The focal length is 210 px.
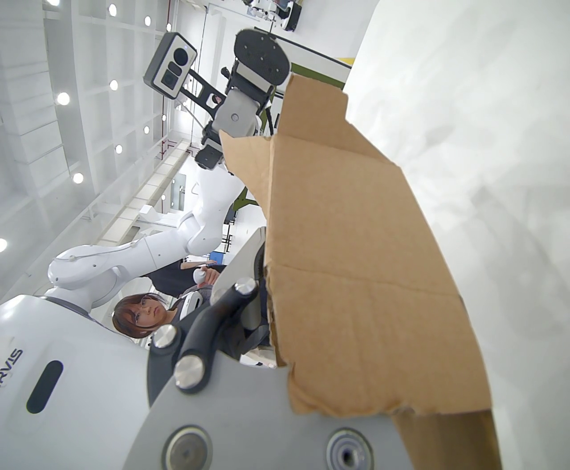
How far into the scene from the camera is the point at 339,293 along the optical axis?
6.4cm

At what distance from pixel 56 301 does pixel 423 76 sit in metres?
0.712

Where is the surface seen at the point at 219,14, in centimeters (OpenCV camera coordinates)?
(-147.0, -511.9, 487.8)

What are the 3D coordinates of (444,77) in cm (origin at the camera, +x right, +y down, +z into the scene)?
(20.7, -18.0, 24.3)

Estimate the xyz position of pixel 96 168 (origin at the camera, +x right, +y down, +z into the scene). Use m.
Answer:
(-4.064, -1.191, 4.489)

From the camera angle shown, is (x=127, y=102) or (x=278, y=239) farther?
(x=127, y=102)

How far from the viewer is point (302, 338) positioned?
0.055 m

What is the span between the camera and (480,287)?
18.2cm

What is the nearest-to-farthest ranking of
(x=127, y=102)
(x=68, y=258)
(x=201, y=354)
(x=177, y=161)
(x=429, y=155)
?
1. (x=201, y=354)
2. (x=429, y=155)
3. (x=68, y=258)
4. (x=127, y=102)
5. (x=177, y=161)

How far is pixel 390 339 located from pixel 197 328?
0.197 ft

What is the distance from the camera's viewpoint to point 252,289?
8.2 cm

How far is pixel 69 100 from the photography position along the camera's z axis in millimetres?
3679

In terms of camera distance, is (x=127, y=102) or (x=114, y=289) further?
(x=127, y=102)

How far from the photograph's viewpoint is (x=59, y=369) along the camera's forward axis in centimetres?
27.0

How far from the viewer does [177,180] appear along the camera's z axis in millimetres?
6217

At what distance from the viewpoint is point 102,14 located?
360.7 cm

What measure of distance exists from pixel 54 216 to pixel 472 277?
5.909m

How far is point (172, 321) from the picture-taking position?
0.925 metres

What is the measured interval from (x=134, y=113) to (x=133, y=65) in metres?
1.096

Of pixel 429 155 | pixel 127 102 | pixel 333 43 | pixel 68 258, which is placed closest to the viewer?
pixel 429 155

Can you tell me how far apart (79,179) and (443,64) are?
6030 mm

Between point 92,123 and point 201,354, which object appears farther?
point 92,123

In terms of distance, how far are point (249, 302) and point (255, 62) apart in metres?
0.224
